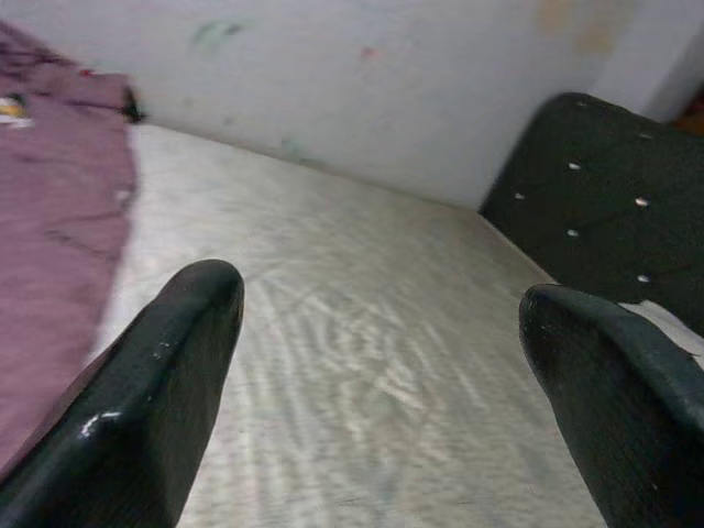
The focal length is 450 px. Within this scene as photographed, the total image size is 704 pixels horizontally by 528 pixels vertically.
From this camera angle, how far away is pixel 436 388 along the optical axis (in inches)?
29.42

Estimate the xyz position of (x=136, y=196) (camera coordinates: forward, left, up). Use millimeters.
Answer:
(880, 433, 133)

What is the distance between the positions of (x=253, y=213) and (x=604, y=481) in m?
0.993

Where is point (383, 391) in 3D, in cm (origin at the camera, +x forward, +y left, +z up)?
(69.0, -4.3, -19.7)

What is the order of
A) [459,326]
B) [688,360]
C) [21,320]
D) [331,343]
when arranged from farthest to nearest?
[459,326], [331,343], [21,320], [688,360]

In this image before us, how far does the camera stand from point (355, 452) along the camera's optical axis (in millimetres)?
572

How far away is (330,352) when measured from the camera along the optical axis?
2.353 ft

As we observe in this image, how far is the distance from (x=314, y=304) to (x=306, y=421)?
266 millimetres

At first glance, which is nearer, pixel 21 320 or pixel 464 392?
pixel 21 320

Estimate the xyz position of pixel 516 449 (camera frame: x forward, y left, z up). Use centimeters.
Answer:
(70.0, -25.3, -29.3)

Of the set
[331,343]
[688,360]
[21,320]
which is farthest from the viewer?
[331,343]

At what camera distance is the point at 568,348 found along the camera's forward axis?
0.280 ft

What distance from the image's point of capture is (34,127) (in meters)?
0.866

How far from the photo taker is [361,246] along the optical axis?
1103 mm

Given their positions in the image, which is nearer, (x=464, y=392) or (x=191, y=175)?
(x=464, y=392)

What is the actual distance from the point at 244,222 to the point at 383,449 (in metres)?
0.571

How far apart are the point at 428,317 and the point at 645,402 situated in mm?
883

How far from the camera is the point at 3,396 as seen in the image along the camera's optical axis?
1.397 feet

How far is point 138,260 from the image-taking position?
0.720 metres

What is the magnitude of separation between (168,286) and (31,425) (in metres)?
0.440

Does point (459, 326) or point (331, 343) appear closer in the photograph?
point (331, 343)

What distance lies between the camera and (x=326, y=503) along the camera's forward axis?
0.499 meters

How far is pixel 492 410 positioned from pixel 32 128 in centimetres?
100.6
